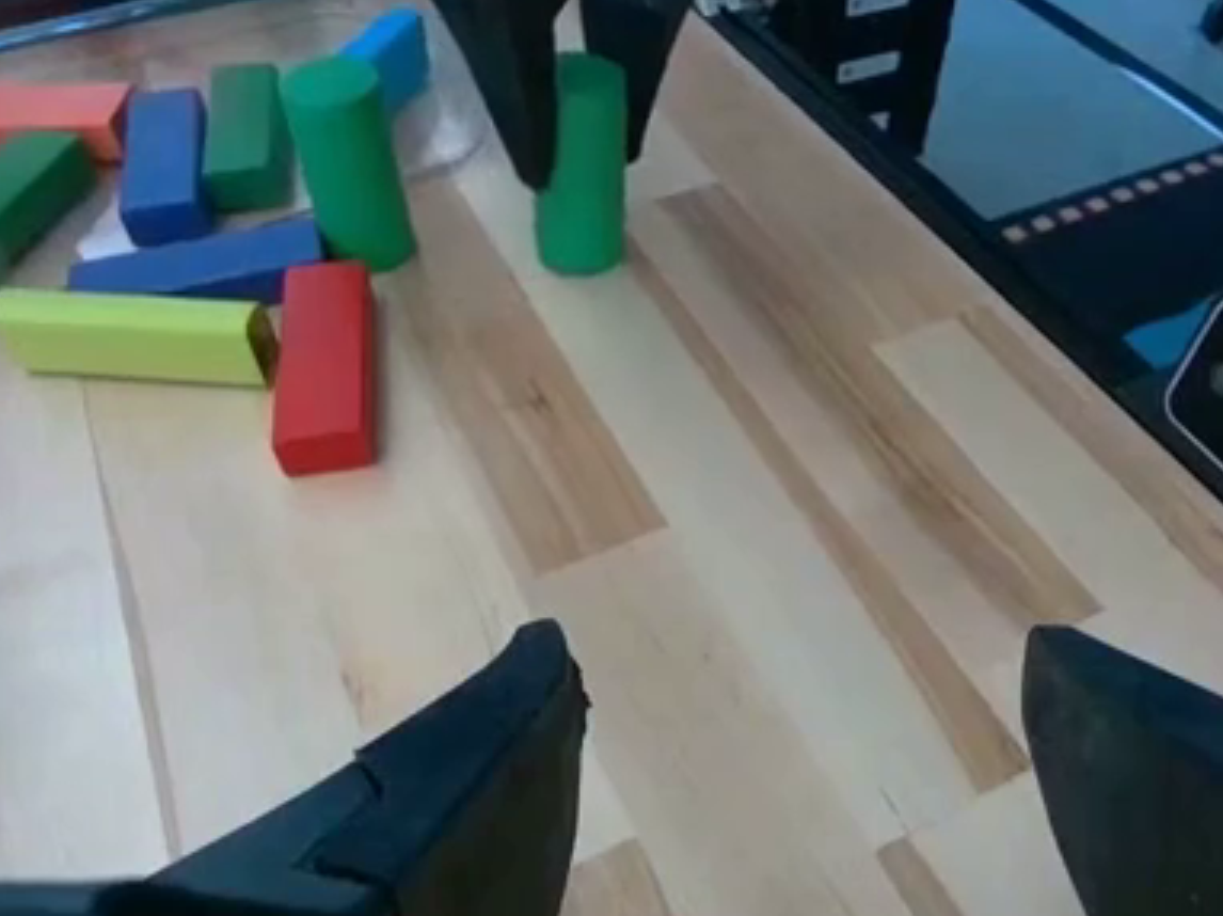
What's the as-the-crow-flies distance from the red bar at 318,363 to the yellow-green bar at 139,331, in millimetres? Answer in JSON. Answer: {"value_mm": 50}
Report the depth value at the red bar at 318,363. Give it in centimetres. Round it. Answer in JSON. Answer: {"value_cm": 29}
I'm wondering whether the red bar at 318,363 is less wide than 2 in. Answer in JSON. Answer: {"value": true}
